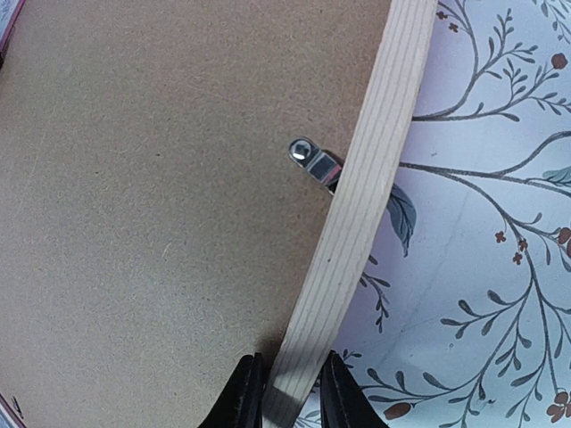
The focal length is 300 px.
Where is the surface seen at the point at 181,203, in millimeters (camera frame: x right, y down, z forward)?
(-38, -3, 104)

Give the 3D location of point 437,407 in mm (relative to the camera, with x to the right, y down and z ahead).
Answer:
(58, 75, 90)

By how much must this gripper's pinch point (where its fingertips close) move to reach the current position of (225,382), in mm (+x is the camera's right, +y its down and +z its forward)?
(-25, 12, 9)

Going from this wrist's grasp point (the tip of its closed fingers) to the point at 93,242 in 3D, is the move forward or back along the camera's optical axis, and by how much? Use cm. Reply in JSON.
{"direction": "forward", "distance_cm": 2.2}

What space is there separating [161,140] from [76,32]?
107mm

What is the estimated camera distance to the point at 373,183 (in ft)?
0.261

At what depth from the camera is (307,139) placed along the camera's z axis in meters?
0.094

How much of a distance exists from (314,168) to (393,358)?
0.072 metres

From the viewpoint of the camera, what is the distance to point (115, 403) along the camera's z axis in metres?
0.117

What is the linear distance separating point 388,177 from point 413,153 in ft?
0.076

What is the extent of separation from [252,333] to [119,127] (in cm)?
9.8

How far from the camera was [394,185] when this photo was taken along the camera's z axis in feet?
0.314

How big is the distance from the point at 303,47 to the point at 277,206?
2.20 inches

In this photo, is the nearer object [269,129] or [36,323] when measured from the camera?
[269,129]

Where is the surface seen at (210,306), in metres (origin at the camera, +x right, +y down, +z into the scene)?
(-0.027, 0.033, 0.102)

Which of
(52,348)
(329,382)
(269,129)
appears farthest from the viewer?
(52,348)

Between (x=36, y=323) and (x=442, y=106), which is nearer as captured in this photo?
(x=442, y=106)

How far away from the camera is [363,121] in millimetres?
80

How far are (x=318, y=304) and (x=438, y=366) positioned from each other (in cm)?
5.6

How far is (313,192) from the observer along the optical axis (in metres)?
0.094

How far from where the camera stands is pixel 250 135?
99mm

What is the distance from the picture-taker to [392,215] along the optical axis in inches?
3.79

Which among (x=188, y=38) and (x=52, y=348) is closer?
(x=188, y=38)

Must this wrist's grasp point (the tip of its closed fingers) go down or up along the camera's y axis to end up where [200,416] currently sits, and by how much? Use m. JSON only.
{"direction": "down", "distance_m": 0.034}

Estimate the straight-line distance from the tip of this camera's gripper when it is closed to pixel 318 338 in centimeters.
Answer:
2.1

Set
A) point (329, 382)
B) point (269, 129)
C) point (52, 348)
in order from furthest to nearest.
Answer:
1. point (52, 348)
2. point (269, 129)
3. point (329, 382)

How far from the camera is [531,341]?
0.081 metres
